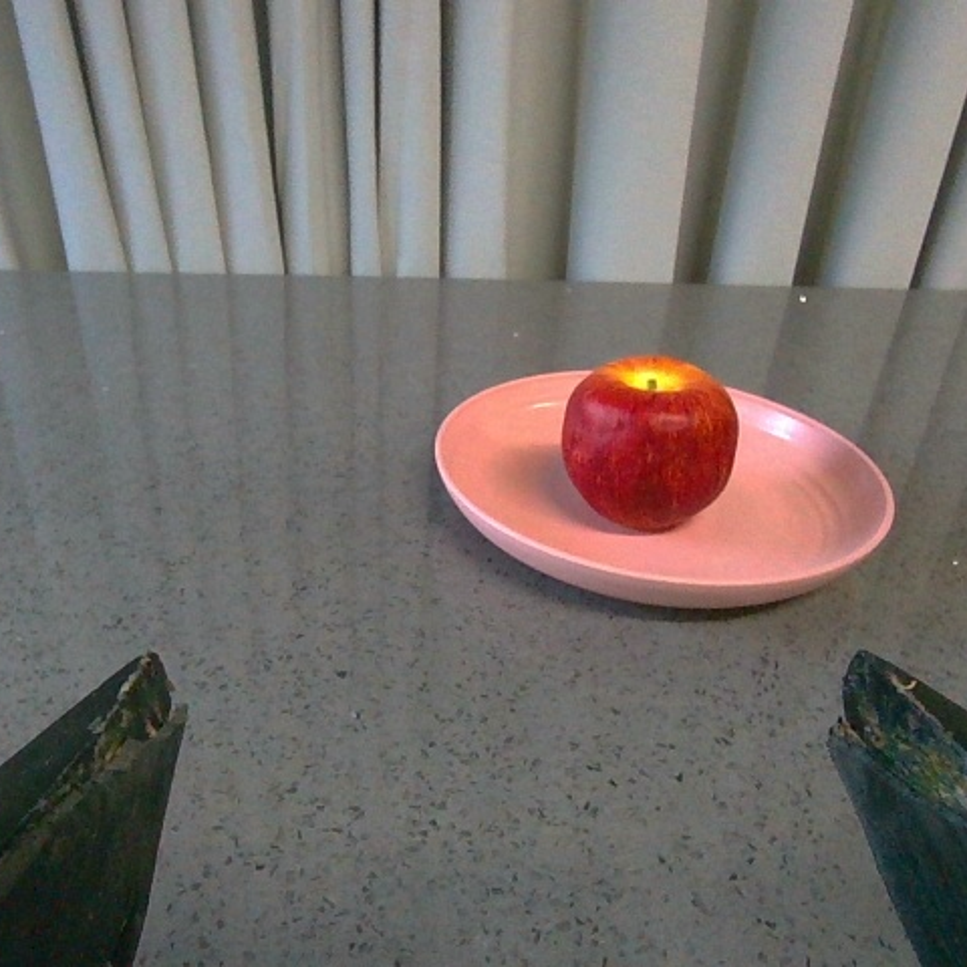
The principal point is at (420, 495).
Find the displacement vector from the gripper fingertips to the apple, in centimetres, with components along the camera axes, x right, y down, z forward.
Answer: (8.0, -4.9, 20.6)
